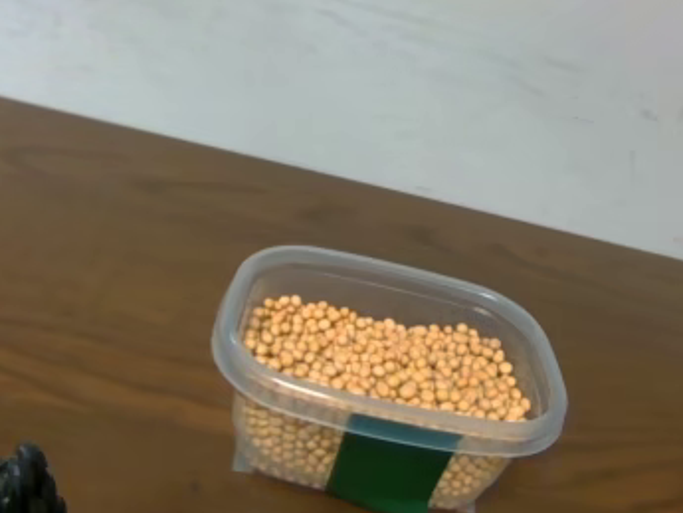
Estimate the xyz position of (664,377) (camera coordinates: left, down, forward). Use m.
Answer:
(-0.225, 0.084, 0.434)

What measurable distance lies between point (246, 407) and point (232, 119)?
0.386 metres

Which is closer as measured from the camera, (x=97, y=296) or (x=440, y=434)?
(x=440, y=434)

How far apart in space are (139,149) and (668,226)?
1.696 feet

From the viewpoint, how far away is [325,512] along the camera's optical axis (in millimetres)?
285

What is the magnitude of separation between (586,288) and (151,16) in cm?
43.6

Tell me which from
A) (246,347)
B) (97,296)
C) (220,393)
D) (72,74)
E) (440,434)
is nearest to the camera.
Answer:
(440,434)

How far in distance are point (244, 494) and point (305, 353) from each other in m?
0.068

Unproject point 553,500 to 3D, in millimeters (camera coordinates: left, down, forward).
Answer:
(-107, 123, 316)

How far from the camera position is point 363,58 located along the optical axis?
0.573 m

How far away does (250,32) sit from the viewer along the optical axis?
0.567m

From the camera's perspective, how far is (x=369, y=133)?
23.77 inches

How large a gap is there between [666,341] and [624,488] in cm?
18.3

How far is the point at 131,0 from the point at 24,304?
1.014 ft

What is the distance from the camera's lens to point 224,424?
318 millimetres

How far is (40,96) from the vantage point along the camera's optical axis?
23.55 inches

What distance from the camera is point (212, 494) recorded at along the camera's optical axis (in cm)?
28.2

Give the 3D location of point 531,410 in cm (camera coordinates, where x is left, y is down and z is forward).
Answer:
(-8.7, 7.1, 28.7)

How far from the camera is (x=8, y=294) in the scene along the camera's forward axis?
373mm

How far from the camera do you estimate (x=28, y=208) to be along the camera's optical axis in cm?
45.6

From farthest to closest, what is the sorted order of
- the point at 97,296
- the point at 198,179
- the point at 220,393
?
the point at 198,179
the point at 97,296
the point at 220,393

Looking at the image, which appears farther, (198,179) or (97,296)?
(198,179)

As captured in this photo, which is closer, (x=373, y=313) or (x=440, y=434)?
(x=440, y=434)
